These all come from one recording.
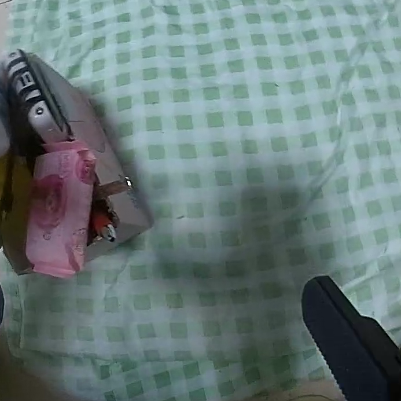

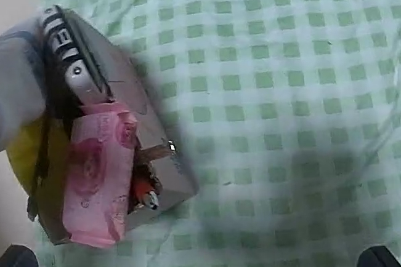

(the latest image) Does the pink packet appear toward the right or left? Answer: Left.
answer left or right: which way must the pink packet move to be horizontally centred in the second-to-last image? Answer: Right.
